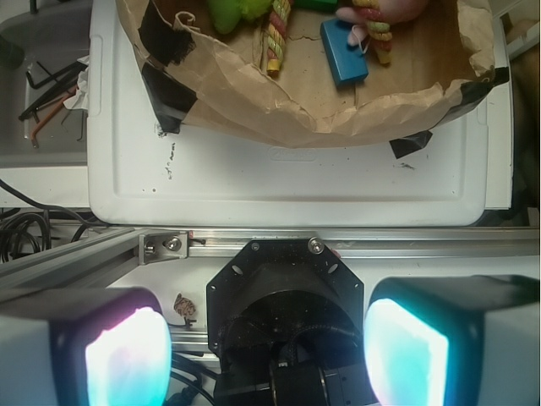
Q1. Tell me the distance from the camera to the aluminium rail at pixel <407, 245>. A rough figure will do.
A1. 27 cm, roughly.

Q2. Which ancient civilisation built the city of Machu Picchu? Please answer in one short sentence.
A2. Machu Picchu was built by the Inca civilisation, although it dates from the fifteenth century rather than antiquity.

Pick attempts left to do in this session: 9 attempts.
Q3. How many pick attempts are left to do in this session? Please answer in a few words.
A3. 9 attempts

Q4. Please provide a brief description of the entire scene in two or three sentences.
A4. An open brown paper bag with black tape on it rests on a white plastic surface and holds colourful items, including a blue block and pieces of twisted rope. Below it are metal rails, a black mechanical mount and two glowing gripper fingers. A grey tray containing hex keys and some dark cables are visible on the left.

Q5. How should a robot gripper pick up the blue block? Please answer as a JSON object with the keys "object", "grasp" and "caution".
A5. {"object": "blue block", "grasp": "close the fingers on two opposite sides of the block", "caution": "avoid catching the neighbouring rope or pink item"}

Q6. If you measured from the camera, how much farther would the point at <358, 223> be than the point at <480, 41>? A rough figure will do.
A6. It's 11 cm deeper.

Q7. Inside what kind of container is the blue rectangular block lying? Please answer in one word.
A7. Bag

